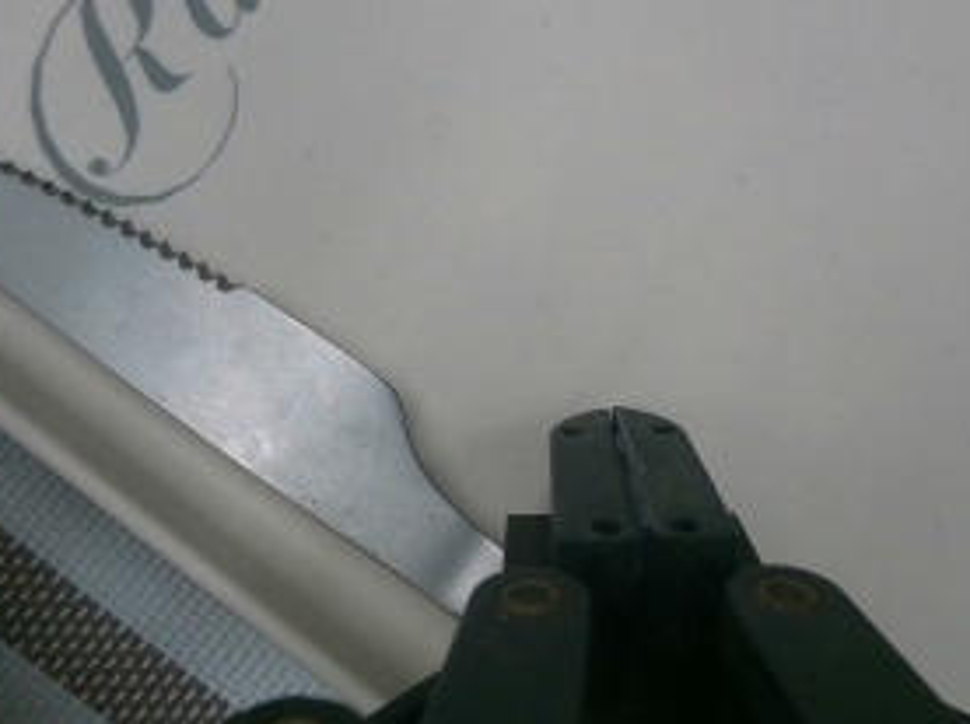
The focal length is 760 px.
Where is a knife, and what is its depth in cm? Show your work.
Location: (267, 393)
Endpoints: (119, 377), (197, 265)
Span in the image = √((197 - 119)² + (377 - 265)²) = 136 px
Physical span ≈ 1.9 cm
Depth = focal length × physical span / span in the image = 760 × 1.9 / 136 = 10.6 cm
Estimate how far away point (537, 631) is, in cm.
6.1
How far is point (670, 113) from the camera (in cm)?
12.1
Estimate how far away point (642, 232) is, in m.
0.119
